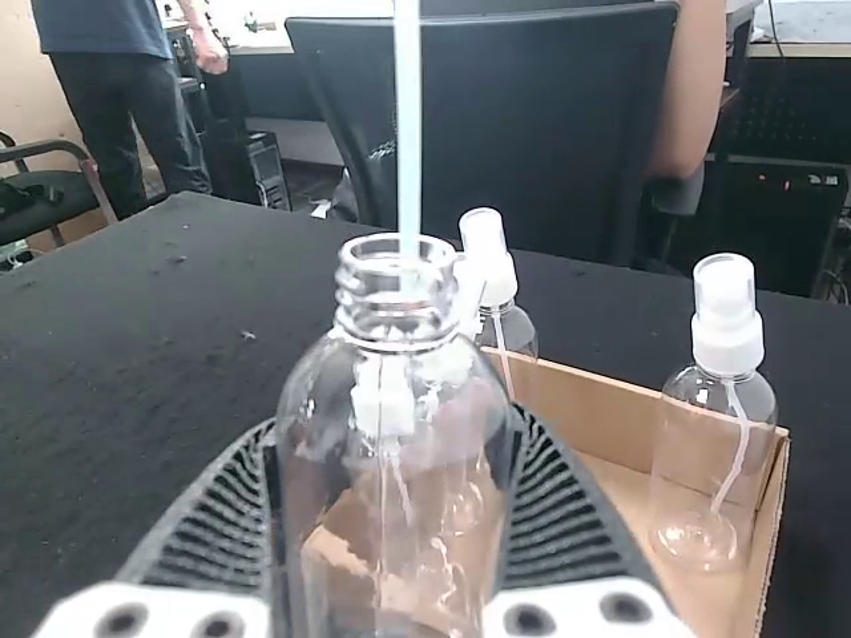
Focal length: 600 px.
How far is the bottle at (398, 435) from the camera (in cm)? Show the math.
Physical size ≈ 4.2 cm
Edge pixels: (277, 435), (508, 435)
Apparent size = 508 - 277 = 231 px
Distance = focal length * physical size / apparent size = 600 * 4.2 / 231 = 10.9 cm
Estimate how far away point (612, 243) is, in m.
0.71
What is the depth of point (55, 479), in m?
0.36
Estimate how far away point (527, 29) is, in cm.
61.2
